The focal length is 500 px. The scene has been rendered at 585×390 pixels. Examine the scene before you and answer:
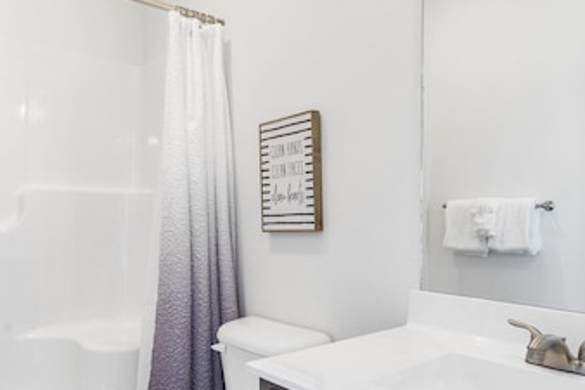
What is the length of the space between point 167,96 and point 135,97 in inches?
34.5

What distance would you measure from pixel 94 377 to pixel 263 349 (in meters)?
0.95

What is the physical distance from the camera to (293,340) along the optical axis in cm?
153

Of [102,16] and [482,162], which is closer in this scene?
[482,162]

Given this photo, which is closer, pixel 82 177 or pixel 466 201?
pixel 466 201

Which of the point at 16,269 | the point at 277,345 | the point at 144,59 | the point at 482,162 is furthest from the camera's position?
the point at 144,59

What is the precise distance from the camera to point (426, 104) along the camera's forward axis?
1.35 m

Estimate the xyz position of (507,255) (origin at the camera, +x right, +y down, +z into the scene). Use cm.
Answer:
(53, 15, 119)

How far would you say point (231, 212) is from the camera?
202 centimetres

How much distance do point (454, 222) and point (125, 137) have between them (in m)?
1.95

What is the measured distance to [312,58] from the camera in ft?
5.56

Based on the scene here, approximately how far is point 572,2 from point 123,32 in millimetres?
2310

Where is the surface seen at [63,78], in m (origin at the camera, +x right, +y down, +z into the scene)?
(-1.08, -0.54, 2.54)

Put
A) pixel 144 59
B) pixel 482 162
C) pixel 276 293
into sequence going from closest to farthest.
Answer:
pixel 482 162, pixel 276 293, pixel 144 59

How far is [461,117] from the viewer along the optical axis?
130 cm

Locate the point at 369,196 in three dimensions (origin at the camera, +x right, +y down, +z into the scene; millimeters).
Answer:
(235, 8, 1489)

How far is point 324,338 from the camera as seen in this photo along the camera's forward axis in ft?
5.03

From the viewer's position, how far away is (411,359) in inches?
41.4

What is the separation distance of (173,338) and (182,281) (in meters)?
0.21

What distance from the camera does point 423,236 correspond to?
133cm

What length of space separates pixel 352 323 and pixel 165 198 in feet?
2.77

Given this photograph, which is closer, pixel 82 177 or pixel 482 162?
pixel 482 162

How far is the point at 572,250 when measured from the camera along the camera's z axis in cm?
107
